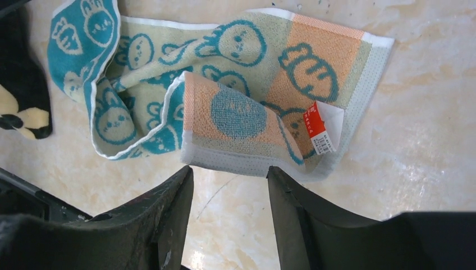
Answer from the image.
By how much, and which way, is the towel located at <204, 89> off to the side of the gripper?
0.020 metres to the left
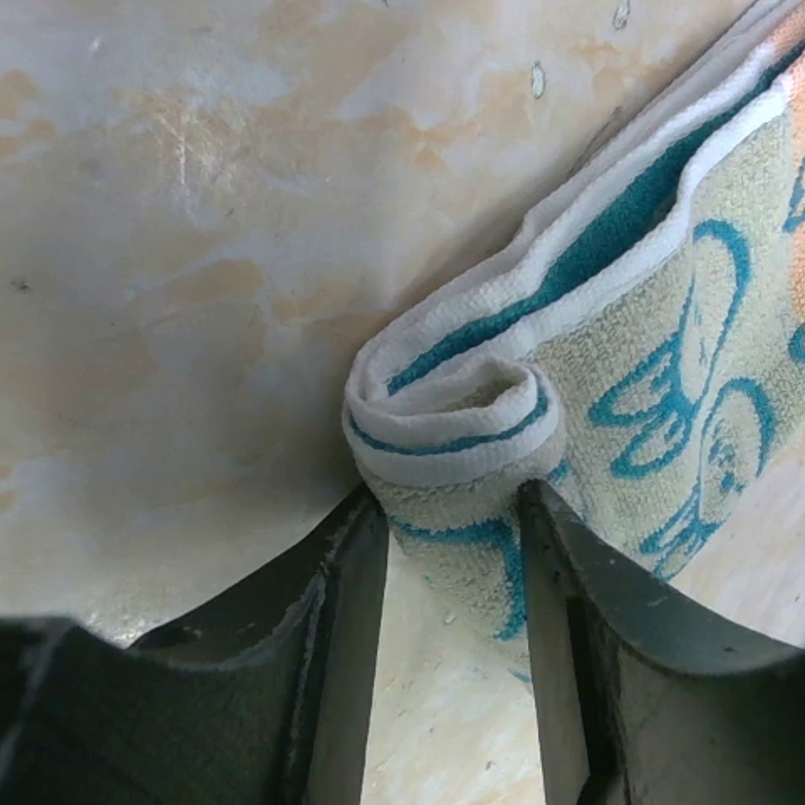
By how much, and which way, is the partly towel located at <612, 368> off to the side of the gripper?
0.034 metres to the right
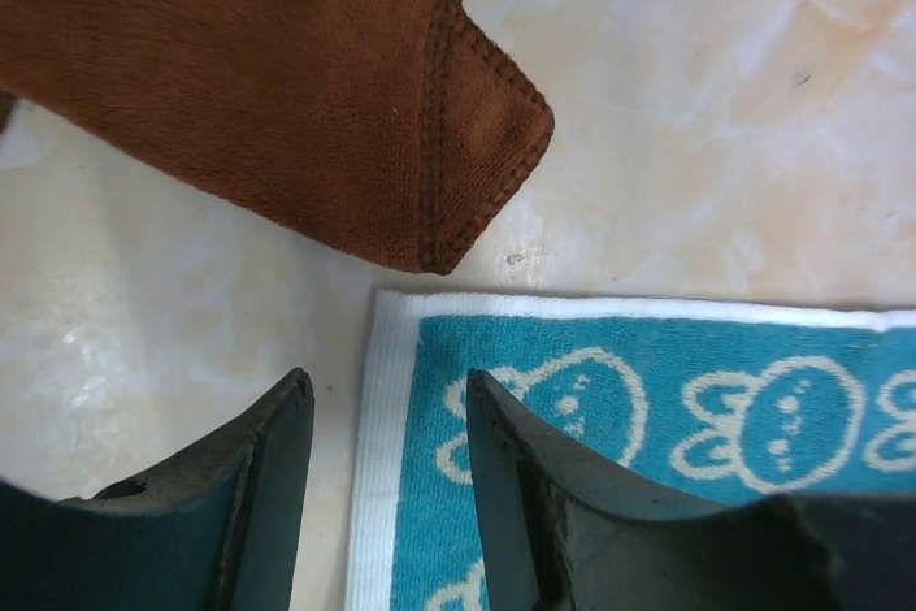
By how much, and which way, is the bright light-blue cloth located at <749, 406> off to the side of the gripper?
0.121 metres to the right
